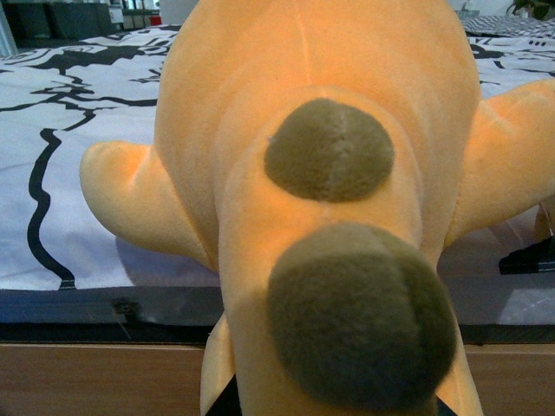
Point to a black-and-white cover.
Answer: (79,130)
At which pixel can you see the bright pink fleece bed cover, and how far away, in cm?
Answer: Not in frame.
